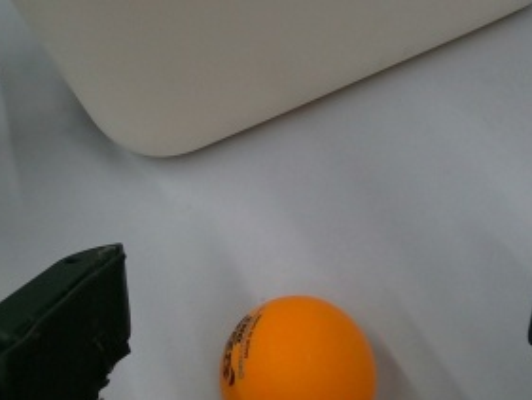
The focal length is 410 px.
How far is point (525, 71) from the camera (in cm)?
19.4
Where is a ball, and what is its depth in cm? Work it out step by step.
Position in the image: (298, 361)
Opposite edges: (220, 375), (375, 375)
Size in pixels = 375 - 220 = 155 px
Physical size ≈ 3.8 cm
Depth = focal length × physical size / size in pixels = 410 × 3.8 / 155 = 10.1 cm
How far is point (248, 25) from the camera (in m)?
0.139
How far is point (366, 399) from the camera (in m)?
0.100
